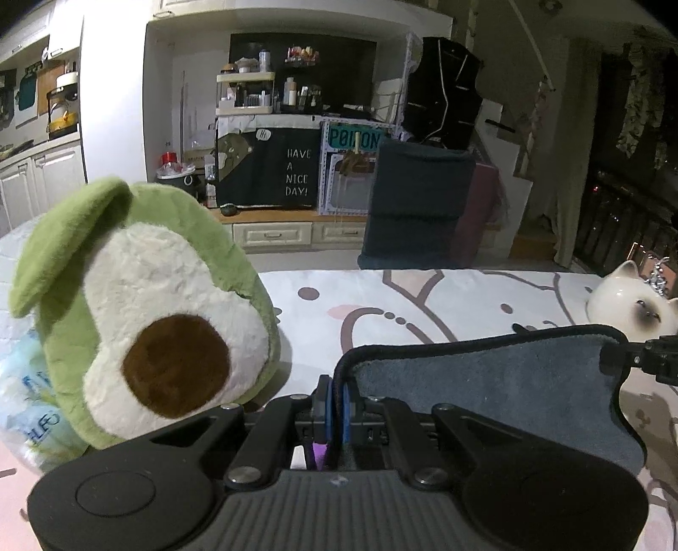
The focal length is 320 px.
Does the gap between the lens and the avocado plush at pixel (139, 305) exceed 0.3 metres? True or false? false
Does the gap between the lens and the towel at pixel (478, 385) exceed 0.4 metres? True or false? false
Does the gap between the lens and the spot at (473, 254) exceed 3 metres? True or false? false
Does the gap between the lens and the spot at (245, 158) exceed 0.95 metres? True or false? true
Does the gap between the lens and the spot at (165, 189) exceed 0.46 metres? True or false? false
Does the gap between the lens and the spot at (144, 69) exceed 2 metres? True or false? false
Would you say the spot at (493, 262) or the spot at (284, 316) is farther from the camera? the spot at (493, 262)
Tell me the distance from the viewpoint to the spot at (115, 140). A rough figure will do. 1.27 metres
